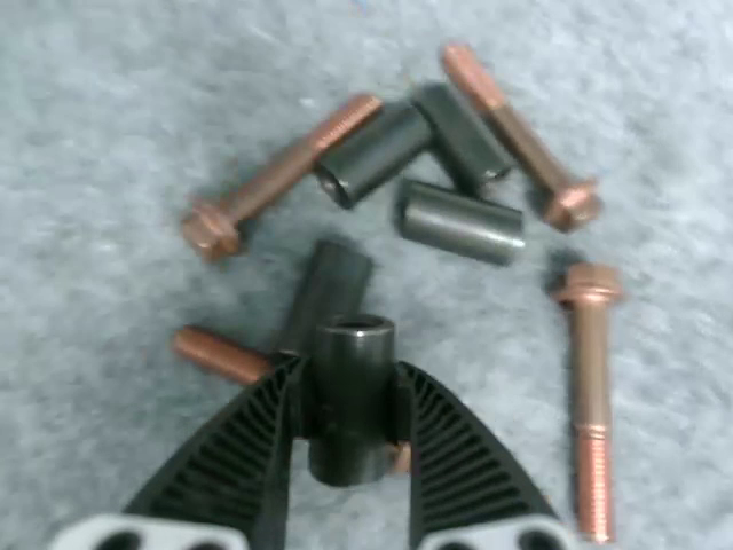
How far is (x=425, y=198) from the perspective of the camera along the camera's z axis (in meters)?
0.149

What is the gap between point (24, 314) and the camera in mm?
140

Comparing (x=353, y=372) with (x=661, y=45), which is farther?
(x=661, y=45)

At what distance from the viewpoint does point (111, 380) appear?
0.450 ft

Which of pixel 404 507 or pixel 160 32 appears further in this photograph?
pixel 160 32

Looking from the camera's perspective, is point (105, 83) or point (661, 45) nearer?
point (105, 83)

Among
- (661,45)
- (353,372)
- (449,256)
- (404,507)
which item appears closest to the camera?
(353,372)

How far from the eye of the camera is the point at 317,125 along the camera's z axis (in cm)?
16.6

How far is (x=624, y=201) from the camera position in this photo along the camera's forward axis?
0.559 ft

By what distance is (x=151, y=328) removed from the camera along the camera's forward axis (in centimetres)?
14.2

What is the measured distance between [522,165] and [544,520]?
0.388 ft

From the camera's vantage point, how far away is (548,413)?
5.77 inches

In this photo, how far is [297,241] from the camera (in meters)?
0.154

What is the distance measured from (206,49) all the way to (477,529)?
16.3 cm

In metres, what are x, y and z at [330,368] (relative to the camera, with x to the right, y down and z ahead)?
(-0.011, 0.020, 0.113)

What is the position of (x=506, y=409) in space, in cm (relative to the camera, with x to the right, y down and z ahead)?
(3.6, 3.8, 14.6)

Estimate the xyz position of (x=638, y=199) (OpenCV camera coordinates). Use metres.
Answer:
(0.085, -0.025, 0.171)

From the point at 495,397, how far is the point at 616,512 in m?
0.044

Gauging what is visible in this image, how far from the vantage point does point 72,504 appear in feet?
0.418

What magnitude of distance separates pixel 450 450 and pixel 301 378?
36mm

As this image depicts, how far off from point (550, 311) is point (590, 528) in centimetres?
5.9

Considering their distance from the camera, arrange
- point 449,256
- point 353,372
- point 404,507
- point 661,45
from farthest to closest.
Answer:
point 661,45
point 449,256
point 404,507
point 353,372
